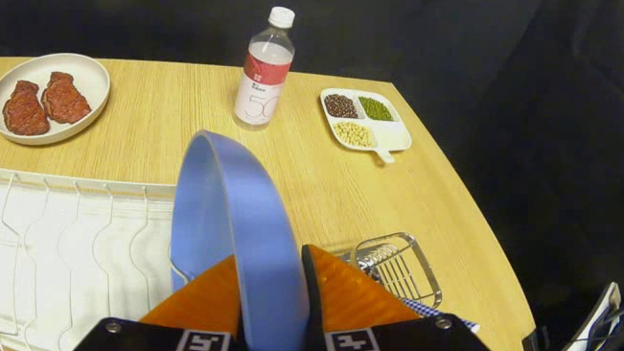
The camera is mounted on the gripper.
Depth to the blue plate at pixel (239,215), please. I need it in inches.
4.1
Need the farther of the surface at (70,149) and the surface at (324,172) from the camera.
surface at (324,172)
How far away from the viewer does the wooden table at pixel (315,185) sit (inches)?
16.0
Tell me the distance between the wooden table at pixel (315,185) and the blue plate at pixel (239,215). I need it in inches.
12.0
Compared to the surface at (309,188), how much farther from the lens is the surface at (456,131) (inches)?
21.0
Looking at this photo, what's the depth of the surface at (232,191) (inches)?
4.3
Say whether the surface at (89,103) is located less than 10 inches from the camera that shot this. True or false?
false
